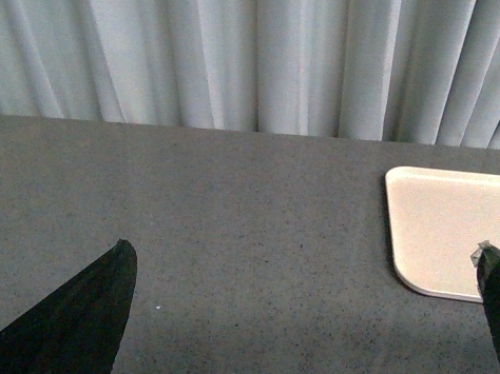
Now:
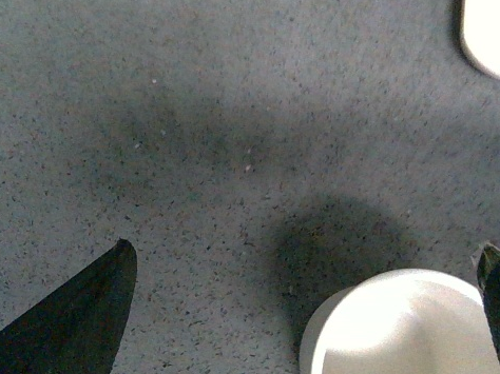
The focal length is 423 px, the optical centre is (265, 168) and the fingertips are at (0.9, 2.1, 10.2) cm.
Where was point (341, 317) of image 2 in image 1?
out of view
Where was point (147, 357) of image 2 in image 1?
out of view
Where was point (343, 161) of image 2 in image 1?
[313, 367]
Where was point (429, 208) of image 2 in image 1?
out of view
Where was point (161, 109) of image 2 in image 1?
[161, 328]
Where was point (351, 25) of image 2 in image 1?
[312, 264]
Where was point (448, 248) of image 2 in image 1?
out of view
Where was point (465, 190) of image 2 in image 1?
out of view
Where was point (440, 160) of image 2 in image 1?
[395, 364]
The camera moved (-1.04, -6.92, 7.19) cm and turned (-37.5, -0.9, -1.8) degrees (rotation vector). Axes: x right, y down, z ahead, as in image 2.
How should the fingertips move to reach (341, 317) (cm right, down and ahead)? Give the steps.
Same point in image 1: out of view, so can't triangulate
Depth ≈ 16.9 cm
Right of the camera = (x - centre x) × depth / focal length = (341 - 265) × 16.9 / 423 = 3.0 cm
Down from the camera = (y - centre y) × depth / focal length = (317 - 168) × 16.9 / 423 = 6.0 cm
From the fingertips = (right, down, depth) - fingertips = (3.0, 6.0, 16.9) - (0.9, 2.1, 10.2) = (2.1, 3.9, 6.7) cm
Would closing now pinch that exact spot? no
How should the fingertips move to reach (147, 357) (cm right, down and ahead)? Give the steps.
Same point in image 1: out of view, so can't triangulate
Depth ≈ 24.0 cm
Right of the camera ≈ -6.8 cm
Down from the camera ≈ 10.9 cm
From the fingertips = (right, down, depth) - fingertips = (-6.8, 10.9, 24.0) - (0.9, 2.1, 10.2) = (-7.7, 8.8, 13.8) cm
Would closing now pinch that exact spot? no
